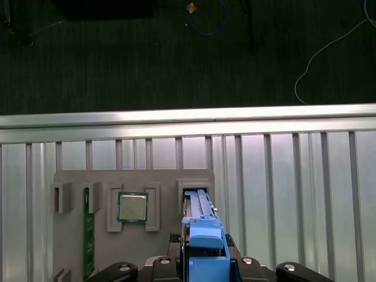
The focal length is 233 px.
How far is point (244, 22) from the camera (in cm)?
116.4
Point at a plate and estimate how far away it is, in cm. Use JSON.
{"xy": [158, 179], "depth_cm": 29.8}
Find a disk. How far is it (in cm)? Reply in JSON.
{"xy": [206, 241], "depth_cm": 12.5}
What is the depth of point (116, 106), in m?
1.125
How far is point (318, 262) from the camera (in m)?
0.309
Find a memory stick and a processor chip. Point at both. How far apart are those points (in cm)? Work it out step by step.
Memory stick: pixel (89, 235), depth ~ 28.0 cm
Processor chip: pixel (133, 207), depth ~ 28.4 cm
Offset in the image plane ~ 6.3 cm
Depth offset = 28.4 - 28.0 = 0.4 cm
Total distance = sqrt(offset in the image plane**2 + depth offset**2) = sqrt(6.3**2 + 0.4**2) = 6.3 cm
